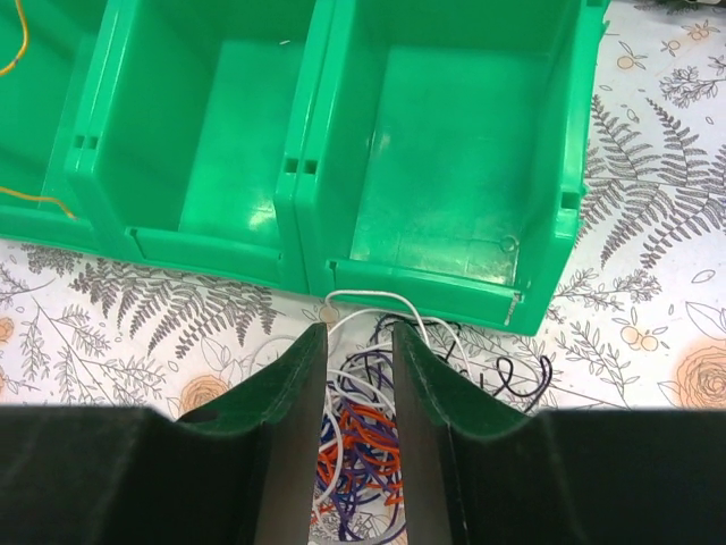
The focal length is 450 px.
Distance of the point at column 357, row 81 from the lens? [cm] The depth is 23.1 centimeters.
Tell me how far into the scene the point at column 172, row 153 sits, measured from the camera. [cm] 28.1 centimeters from the camera.
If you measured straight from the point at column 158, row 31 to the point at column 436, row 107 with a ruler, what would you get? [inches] I'd say 6.6 inches.
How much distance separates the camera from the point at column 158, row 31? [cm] 25.1 centimeters, roughly.
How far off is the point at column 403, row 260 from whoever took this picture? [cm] The depth is 26.8 centimeters.
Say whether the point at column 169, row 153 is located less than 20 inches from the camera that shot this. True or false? True.
